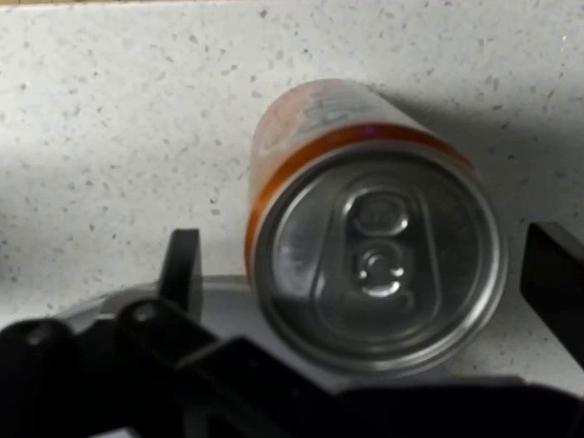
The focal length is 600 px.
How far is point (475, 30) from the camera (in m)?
0.216
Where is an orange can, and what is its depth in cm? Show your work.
Position in the image: (377, 244)
Edges: (249, 219), (503, 236)
Span in pixels = √((503 - 249)² + (236 - 219)²) = 255 px
Actual span ≈ 5.6 cm
Distance from the camera = focal length × actual span / span in pixels = 600 × 5.6 / 255 = 13.2 cm
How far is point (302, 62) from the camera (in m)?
0.220
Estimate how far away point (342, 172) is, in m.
0.124
